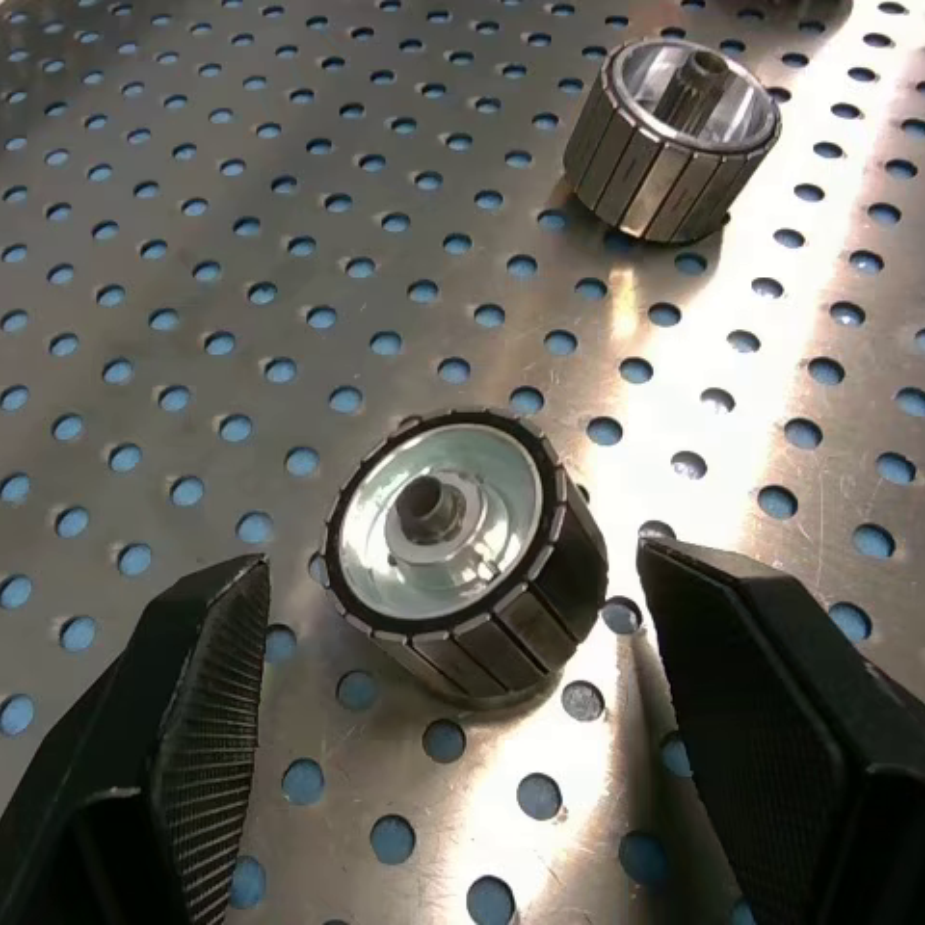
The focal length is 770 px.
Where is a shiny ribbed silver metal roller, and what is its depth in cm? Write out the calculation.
Position in the image: (679, 124)
Edges: (624, 232), (714, 52)
Size in the image = sqrt((714 - 624)^2 + (232 - 52)^2) = 201 px
Physical size ≈ 3.9 cm
Distance = focal length * physical size / size in the image = 770 * 3.9 / 201 = 14.9 cm
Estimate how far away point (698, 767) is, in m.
0.086
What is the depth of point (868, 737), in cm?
6.2
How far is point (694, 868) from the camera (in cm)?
9.7
